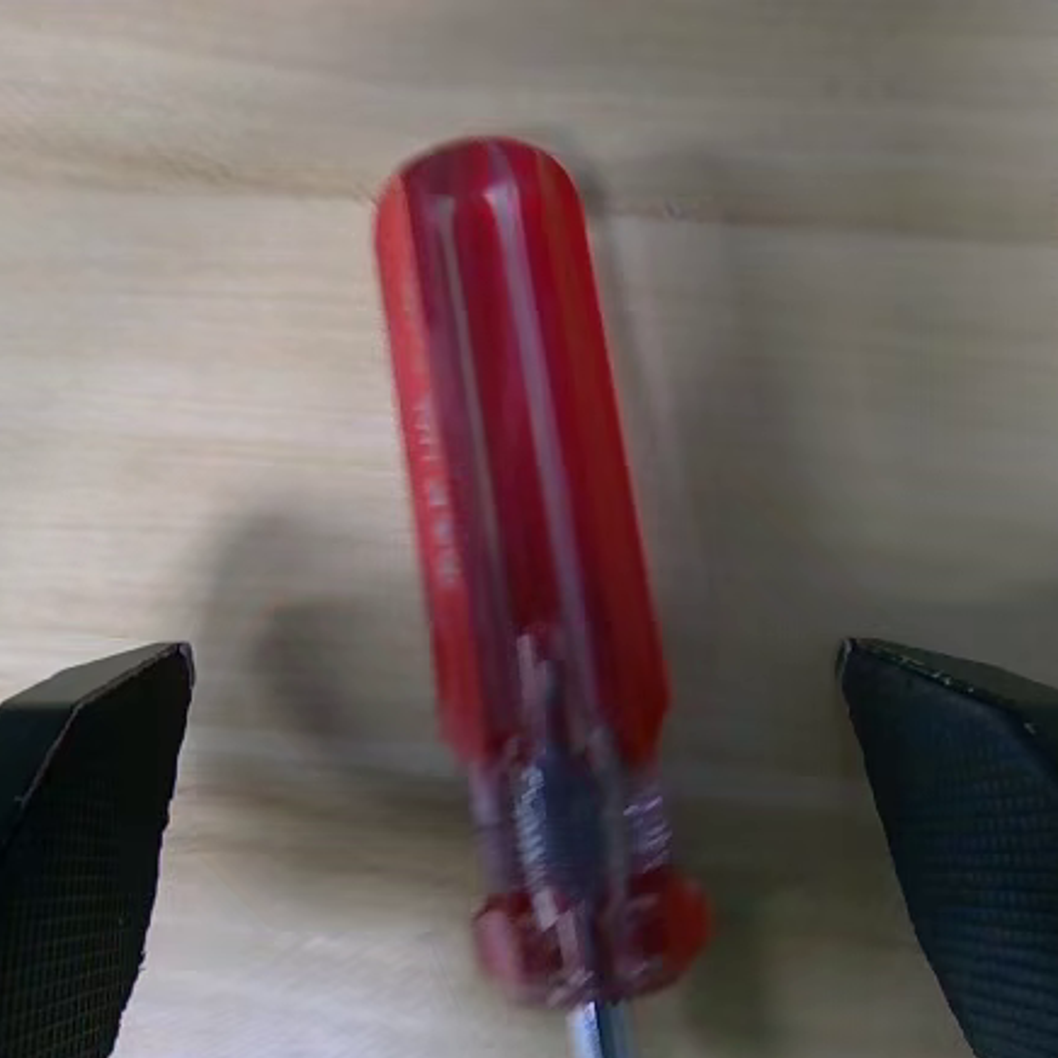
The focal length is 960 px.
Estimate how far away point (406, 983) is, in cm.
10.2
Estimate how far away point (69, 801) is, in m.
0.07
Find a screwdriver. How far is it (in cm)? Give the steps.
Location: (552, 666)
Edge pixels: (435, 672), (657, 633)
Apparent size = √((657 - 435)² + (672 - 633)²) = 225 px
Real size ≈ 2.3 cm
Distance = focal length × real size / apparent size = 960 × 2.3 / 225 = 9.8 cm
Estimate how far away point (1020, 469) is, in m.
0.11
